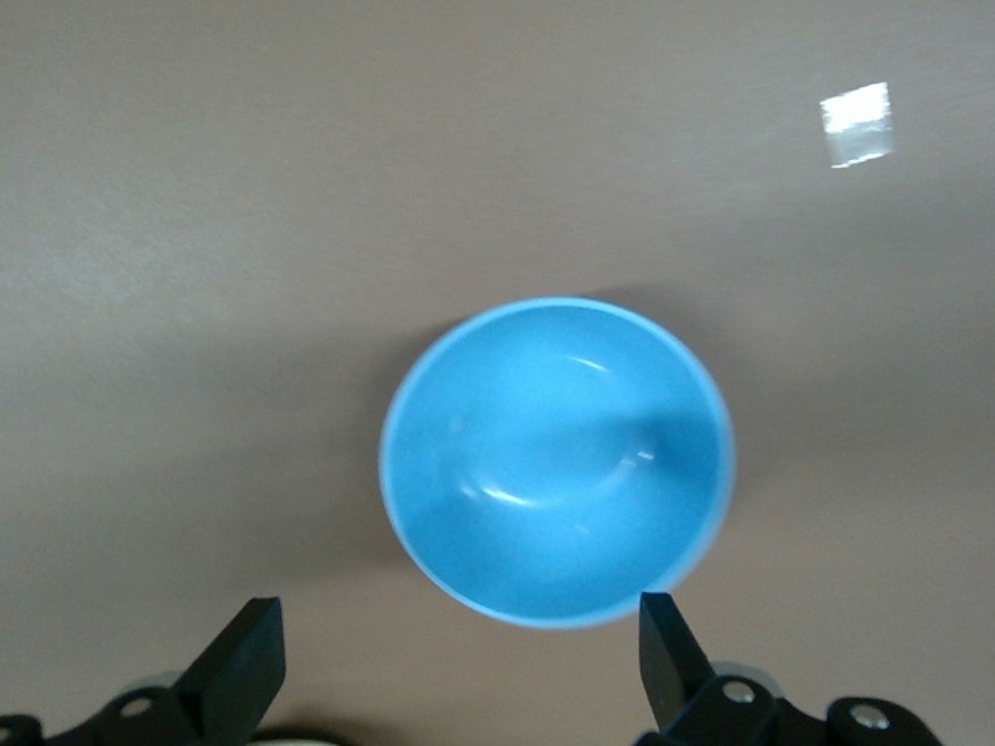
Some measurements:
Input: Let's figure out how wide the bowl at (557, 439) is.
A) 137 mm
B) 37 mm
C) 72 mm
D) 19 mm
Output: A)
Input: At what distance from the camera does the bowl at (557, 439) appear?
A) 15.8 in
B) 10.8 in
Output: B)
